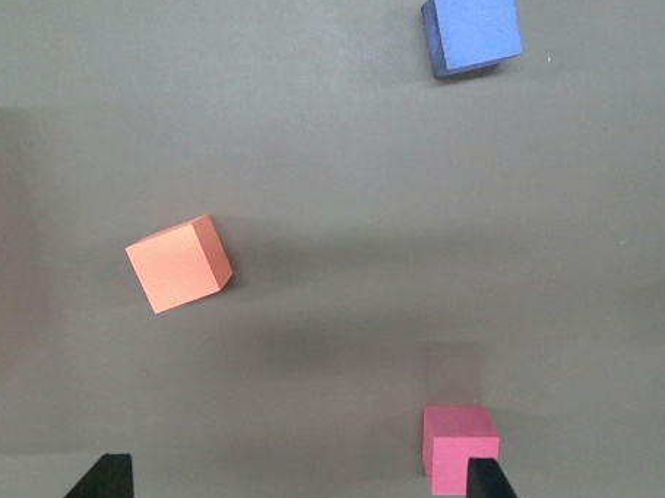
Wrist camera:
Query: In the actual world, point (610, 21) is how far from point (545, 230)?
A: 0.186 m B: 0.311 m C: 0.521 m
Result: A
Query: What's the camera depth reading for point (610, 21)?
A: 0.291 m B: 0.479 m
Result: B
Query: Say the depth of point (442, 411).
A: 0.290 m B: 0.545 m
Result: B
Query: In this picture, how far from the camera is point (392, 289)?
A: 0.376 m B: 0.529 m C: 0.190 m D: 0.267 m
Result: B
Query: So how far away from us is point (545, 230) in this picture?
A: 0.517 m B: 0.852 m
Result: A
